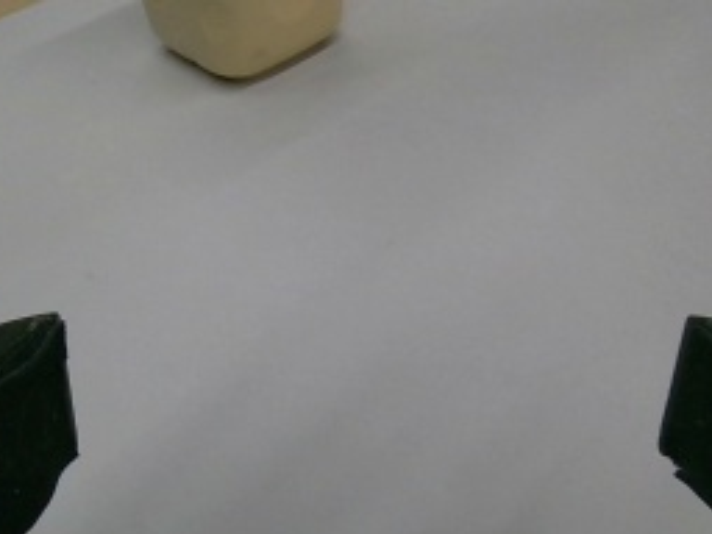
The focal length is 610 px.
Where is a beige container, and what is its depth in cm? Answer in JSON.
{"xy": [240, 34], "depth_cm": 27.0}
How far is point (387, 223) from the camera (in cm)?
23.1
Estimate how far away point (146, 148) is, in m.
0.268
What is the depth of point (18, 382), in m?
0.078
